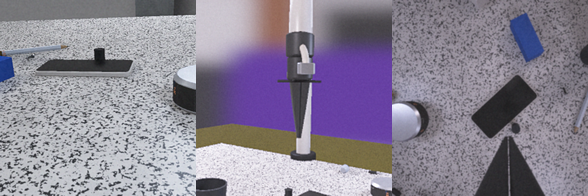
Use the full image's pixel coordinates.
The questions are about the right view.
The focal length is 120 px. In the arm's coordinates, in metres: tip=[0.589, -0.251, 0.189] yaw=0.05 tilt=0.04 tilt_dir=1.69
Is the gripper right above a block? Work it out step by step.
Block: pixel (526, 37)
Going straight down, the gripper lands at: (508, 118)
Gap right in the picture ~ 0.040 m
Gap up in the picture ~ 0.167 m
Picture right, in the arm's axes = (cos(yaw), sin(yaw)) = (cos(0.05), sin(0.05)) = (0.999, 0.050)
Picture up, in the arm's axes = (-sin(yaw), cos(yaw)) = (-0.050, 0.999)
Move = gap right * picture right + gap up * picture up = 0.040 * (0.999, 0.050) + 0.167 * (-0.050, 0.999) = (0.032, 0.169) m
Goal = tip + move = (0.589, -0.251) + (0.032, 0.169) = (0.621, -0.082) m
Length of the move = sqrt(0.032**2 + 0.169**2) = 0.172 m
Lined up (within 0.02 m)? 0.172 >= 0.02, so no
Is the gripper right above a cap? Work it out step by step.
Cap: pixel (515, 128)
Going straight down, the gripper lands at: (508, 118)
Gap right in the picture ~ 0.016 m
Gap up in the picture ~ -0.019 m
Picture right, in the arm's axes = (cos(yaw), sin(yaw)) = (cos(0.05), sin(0.05)) = (0.999, 0.050)
Picture up, in the arm's axes = (-sin(yaw), cos(yaw)) = (-0.050, 0.999)
Move = gap right * picture right + gap up * picture up = 0.016 * (0.999, 0.050) + (-0.019) * (-0.050, 0.999) = (0.017, -0.018) m
Goal = tip + move = (0.589, -0.251) + (0.017, -0.018) = (0.606, -0.269) m
Length of the move = sqrt(0.017**2 + (-0.018)**2) = 0.025 m
Lined up (within 0.02 m)? 0.025 >= 0.02, so no
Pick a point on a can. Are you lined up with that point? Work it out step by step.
Can: pixel (405, 120)
Going straight down, the gripper lands at: (508, 118)
Gap right in the picture ~ -0.212 m
Gap up in the picture ~ 0.004 m
Picture right, in the arm's axes = (cos(yaw), sin(yaw)) = (cos(0.05), sin(0.05)) = (0.999, 0.050)
Picture up, in the arm's axes = (-sin(yaw), cos(yaw)) = (-0.050, 0.999)
Move = gap right * picture right + gap up * picture up = -0.212 * (0.999, 0.050) + 0.004 * (-0.050, 0.999) = (-0.212, -0.007) m
Goal = tip + move = (0.589, -0.251) + (-0.212, -0.007) = (0.377, -0.258) m
Length of the move = sqrt((-0.212)**2 + (-0.007)**2) = 0.212 m
Lined up (within 0.02 m)? 0.212 >= 0.02, so no
